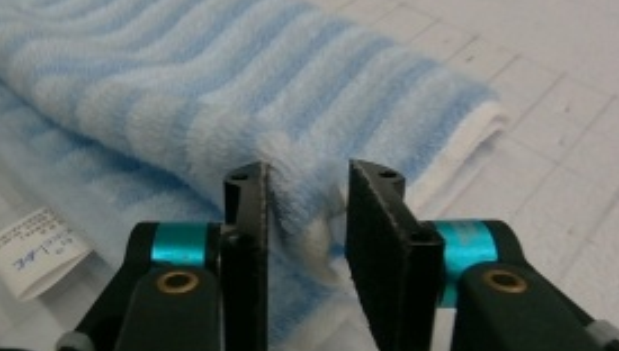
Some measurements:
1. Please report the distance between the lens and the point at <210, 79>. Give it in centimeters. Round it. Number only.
17
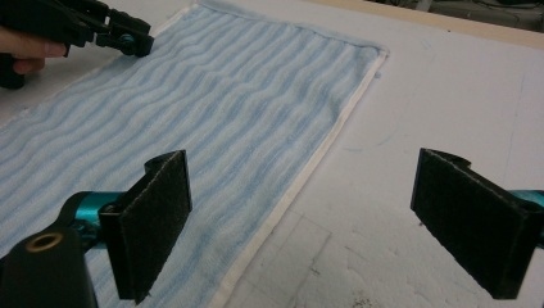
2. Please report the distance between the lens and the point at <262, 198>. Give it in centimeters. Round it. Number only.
18
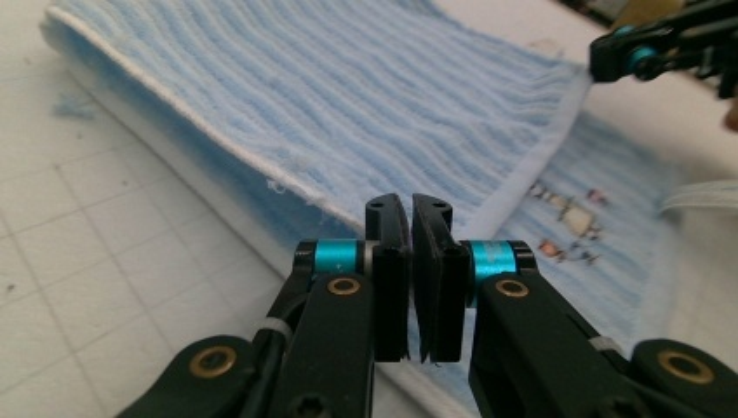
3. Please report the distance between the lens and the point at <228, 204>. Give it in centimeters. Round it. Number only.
15
